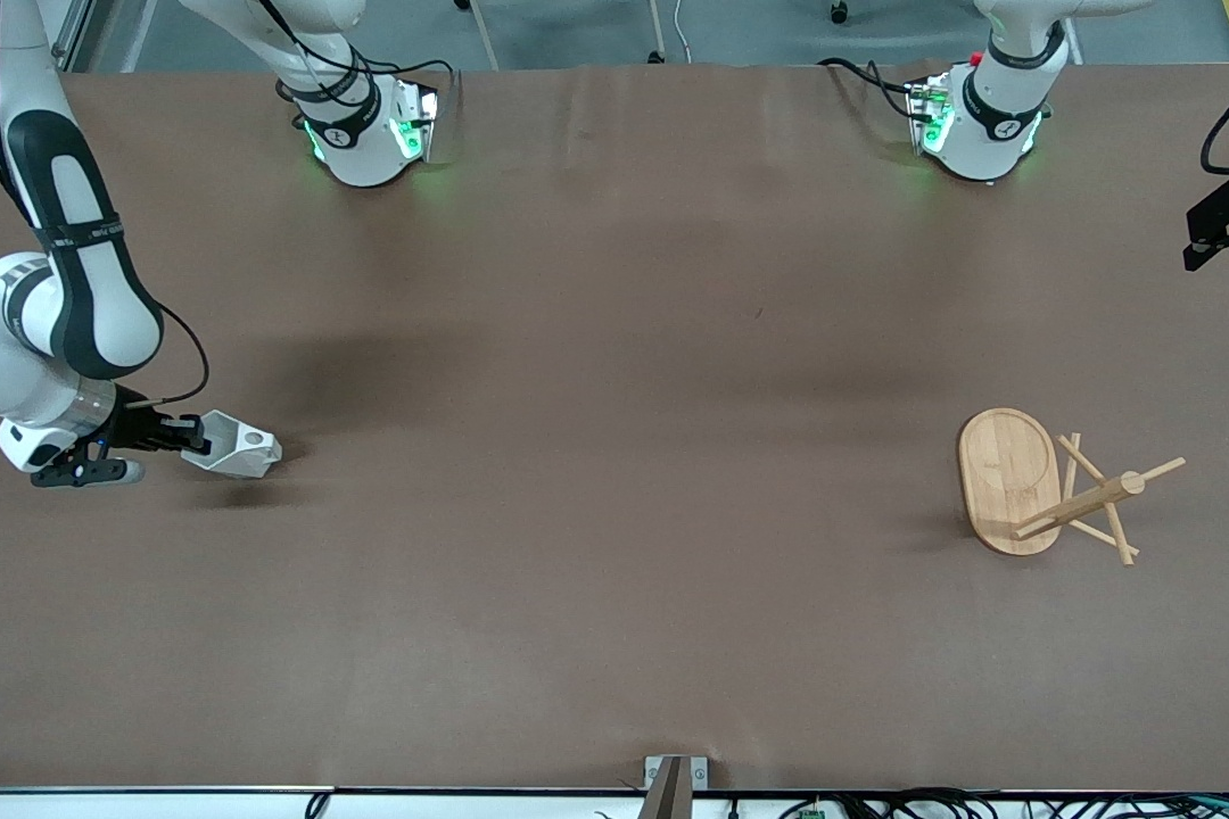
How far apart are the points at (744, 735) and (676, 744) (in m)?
0.09
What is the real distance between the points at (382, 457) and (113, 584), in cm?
41.0
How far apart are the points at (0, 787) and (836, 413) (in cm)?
124.7
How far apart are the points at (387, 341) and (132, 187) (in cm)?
58.1
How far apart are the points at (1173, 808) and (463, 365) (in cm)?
116.0
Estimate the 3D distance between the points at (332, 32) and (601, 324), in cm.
57.2
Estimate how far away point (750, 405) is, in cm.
114.3
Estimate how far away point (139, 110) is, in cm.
136.1
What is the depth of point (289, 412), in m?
1.16
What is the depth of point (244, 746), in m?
0.99
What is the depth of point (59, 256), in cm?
69.9
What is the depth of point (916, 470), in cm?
110.1
